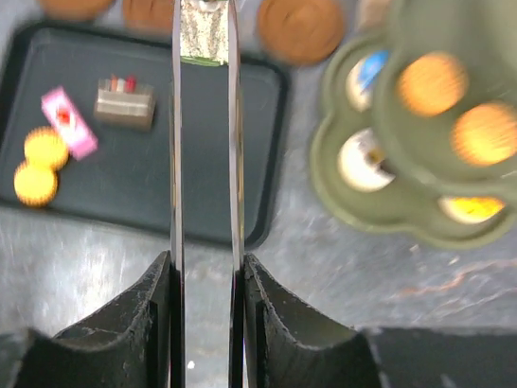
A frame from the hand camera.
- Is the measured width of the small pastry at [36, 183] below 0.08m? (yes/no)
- yes
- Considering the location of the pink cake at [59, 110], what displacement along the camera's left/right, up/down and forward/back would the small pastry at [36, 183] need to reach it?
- right: 0.032m, then up: 0.080m, then back: 0.014m
